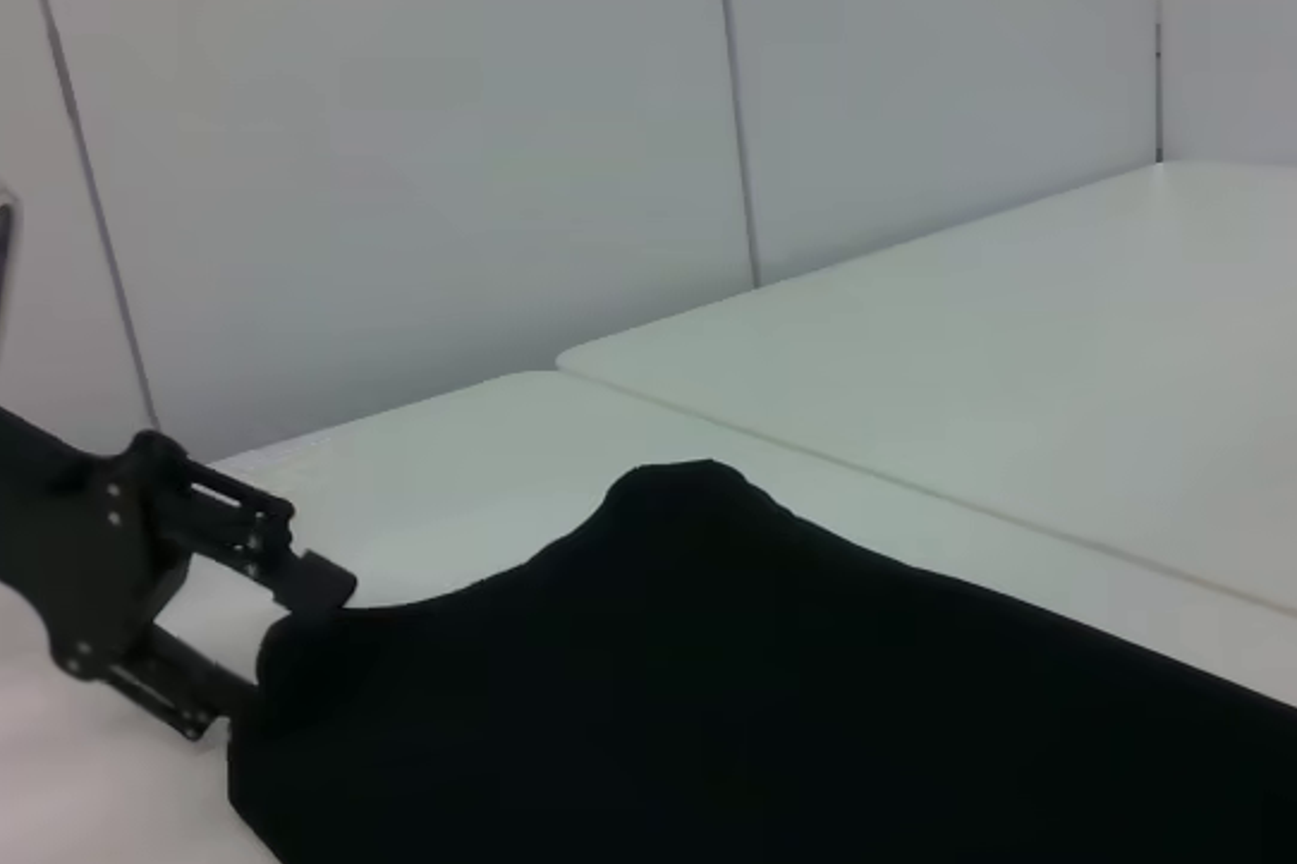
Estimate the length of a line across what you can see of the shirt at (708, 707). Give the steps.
Actual span ≈ 32.3 cm
Opposite edges: (252, 707), (1293, 707)
Span in the image = 1293 - 252 = 1041 px
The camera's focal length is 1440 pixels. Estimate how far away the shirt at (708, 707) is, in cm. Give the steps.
Distance from the camera = focal length × actual span / span in the image = 1440 × 32.3 / 1041 = 44.7 cm
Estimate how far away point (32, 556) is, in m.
0.459
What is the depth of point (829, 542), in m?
0.559
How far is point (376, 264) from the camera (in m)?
0.854
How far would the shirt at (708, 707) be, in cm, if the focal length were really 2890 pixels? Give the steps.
Distance from the camera = focal length × actual span / span in the image = 2890 × 32.3 / 1041 = 89.7 cm
